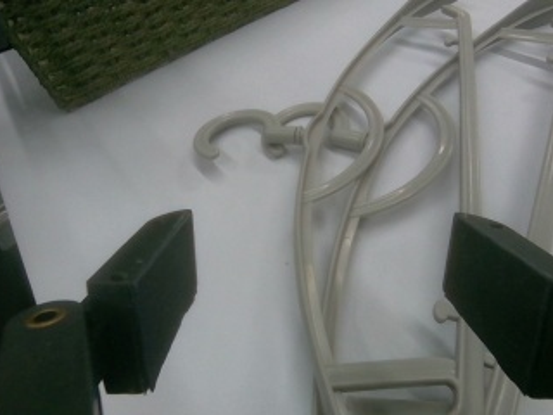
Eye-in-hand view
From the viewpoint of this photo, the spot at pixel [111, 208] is 267 millimeters away.
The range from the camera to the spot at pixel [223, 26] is 394 millimeters.
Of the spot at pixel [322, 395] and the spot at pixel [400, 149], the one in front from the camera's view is the spot at pixel [322, 395].
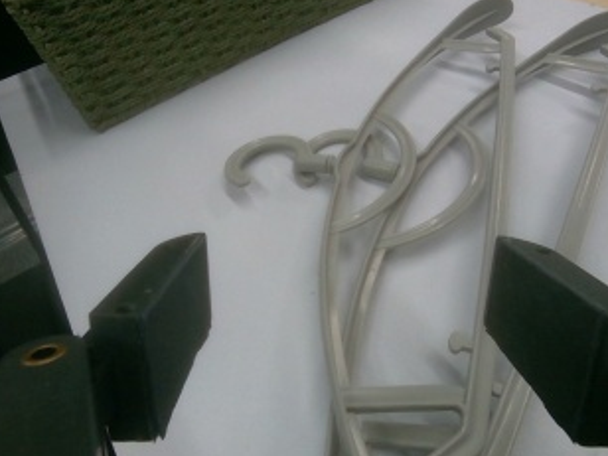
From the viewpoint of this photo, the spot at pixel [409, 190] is 277 millimeters away.
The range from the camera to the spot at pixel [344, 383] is 197 millimeters.
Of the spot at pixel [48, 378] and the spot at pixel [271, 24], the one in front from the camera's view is the spot at pixel [48, 378].
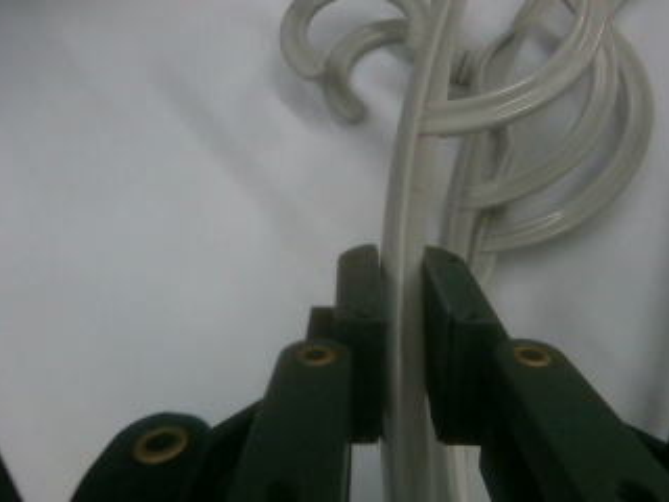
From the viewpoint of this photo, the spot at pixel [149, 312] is 174 millimeters away.
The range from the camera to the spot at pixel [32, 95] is 218 millimeters.
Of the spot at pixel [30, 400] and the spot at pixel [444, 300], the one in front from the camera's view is the spot at pixel [444, 300].
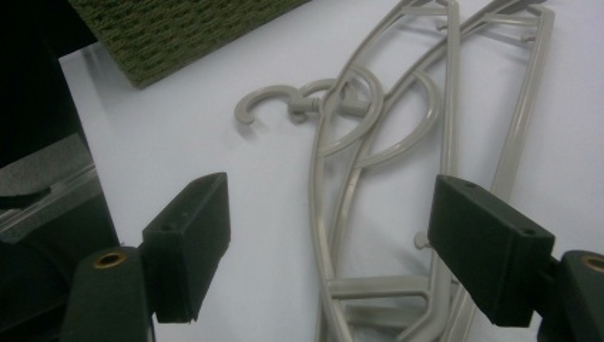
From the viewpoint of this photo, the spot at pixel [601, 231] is 175 millimeters away.
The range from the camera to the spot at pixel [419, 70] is 278 millimeters.
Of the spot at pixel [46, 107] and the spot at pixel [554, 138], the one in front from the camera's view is the spot at pixel [554, 138].
